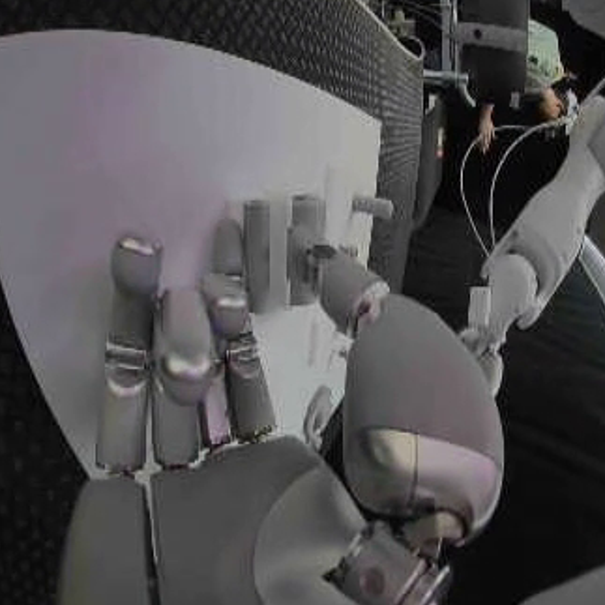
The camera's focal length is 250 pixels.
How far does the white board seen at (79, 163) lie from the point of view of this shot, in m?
0.064
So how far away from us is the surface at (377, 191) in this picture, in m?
0.358
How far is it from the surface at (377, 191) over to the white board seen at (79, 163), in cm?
36.5
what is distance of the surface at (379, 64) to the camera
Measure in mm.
274
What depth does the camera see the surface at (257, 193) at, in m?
0.148
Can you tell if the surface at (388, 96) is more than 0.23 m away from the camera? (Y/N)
Y
